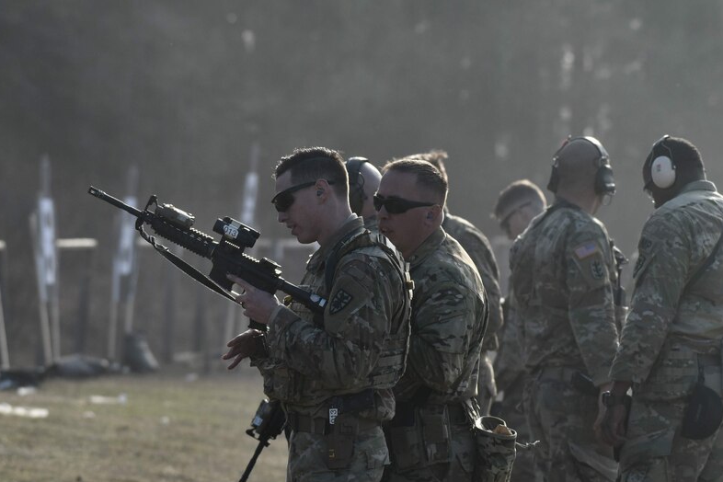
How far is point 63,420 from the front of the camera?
2989cm

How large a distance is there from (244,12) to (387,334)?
58834mm

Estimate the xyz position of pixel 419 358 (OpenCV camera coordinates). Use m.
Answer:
(0.23, 0.46, 11.51)

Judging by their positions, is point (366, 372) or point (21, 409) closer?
point (366, 372)

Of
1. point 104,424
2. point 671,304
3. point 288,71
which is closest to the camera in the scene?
point 671,304

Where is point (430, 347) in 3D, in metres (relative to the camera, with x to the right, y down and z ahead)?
(0.27, 0.42, 11.51)

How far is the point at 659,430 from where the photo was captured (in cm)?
1298

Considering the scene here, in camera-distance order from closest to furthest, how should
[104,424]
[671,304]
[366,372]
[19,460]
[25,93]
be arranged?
[366,372] < [671,304] < [19,460] < [104,424] < [25,93]

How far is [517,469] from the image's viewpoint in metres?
17.1

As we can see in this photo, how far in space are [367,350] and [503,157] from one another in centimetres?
6920

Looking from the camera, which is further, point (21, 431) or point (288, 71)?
point (288, 71)

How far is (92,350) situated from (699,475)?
45588mm

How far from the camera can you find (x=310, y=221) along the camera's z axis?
1092 cm

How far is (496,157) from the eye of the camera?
78176 millimetres

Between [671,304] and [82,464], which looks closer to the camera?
[671,304]

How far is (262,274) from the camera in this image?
1072cm

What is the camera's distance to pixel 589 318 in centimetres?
1432

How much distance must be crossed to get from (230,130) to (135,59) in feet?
15.8

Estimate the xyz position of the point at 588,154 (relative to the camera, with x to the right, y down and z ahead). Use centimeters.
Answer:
(118, -45, 1511)

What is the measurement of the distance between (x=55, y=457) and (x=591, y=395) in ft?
37.6

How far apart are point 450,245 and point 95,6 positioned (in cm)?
4992

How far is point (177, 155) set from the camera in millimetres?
66395

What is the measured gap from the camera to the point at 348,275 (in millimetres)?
10555
